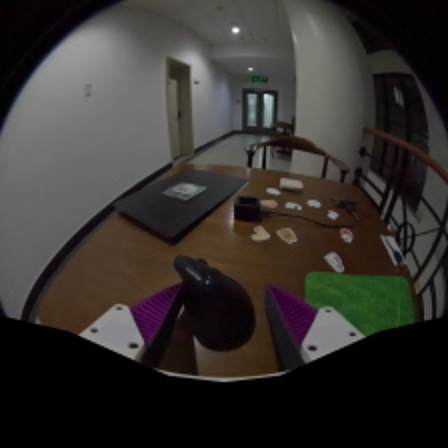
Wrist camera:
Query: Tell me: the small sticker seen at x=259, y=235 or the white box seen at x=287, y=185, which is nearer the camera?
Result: small sticker
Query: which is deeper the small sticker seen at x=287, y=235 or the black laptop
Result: black laptop
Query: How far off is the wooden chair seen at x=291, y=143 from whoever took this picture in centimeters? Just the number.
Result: 110.8
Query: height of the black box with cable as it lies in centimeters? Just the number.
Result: 3.2
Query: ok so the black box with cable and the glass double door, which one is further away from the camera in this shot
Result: glass double door
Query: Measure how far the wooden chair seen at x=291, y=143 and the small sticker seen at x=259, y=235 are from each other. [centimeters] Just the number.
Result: 108.4
